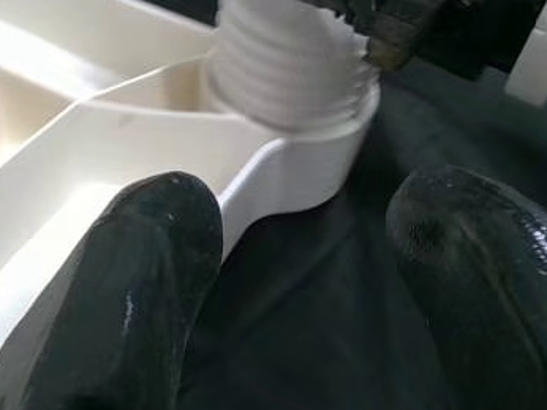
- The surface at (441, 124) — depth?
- 268 mm
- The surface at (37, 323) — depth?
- 65 mm
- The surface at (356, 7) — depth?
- 127 mm
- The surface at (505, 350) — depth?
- 68 mm
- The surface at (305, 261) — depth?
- 206 mm
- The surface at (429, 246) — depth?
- 88 mm
